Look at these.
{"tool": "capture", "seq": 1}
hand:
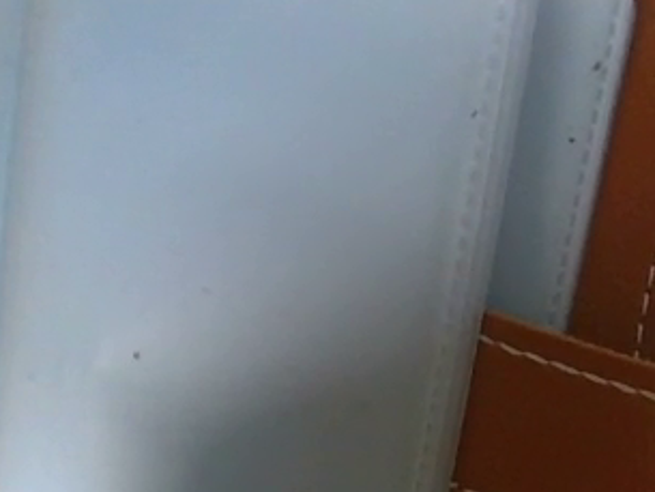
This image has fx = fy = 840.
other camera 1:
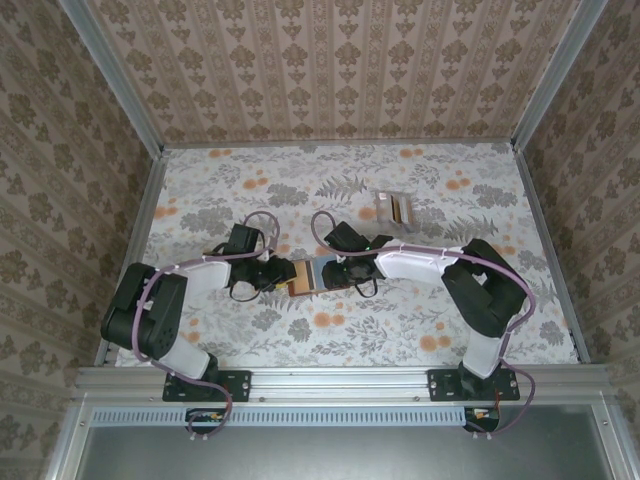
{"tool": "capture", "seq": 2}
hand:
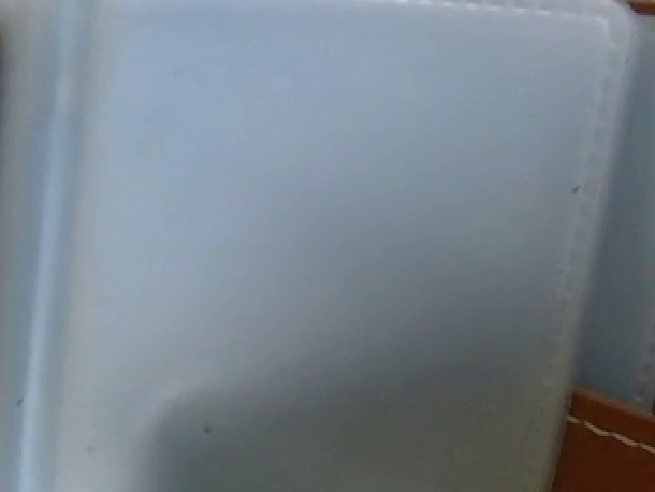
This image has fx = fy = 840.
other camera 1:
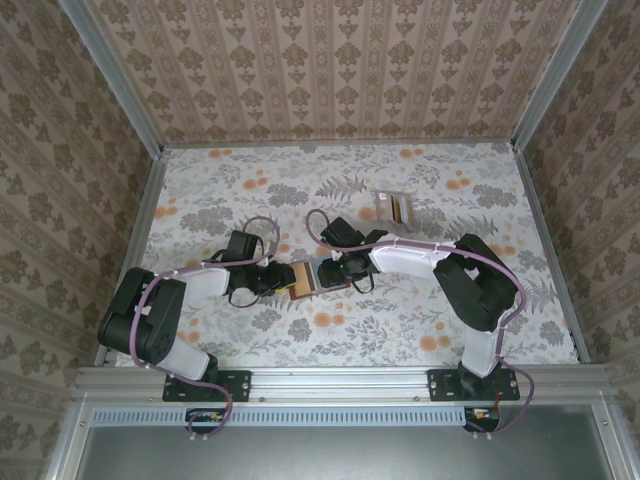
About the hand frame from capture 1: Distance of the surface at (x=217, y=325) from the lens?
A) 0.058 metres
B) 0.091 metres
B
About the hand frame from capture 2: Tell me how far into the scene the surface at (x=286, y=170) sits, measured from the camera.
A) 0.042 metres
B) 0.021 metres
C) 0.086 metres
C
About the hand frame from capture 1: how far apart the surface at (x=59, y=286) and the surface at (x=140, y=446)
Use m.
0.021 metres
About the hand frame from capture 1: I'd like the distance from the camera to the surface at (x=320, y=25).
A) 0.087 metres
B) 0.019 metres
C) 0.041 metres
A
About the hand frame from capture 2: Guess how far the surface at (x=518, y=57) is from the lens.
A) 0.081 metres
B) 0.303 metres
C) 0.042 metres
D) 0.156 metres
A
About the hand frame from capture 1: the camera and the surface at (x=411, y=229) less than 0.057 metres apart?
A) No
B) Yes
A
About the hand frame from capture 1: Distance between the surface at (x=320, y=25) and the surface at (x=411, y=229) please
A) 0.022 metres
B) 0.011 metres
A
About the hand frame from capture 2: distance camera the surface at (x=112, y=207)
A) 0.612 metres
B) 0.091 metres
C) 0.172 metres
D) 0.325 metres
B
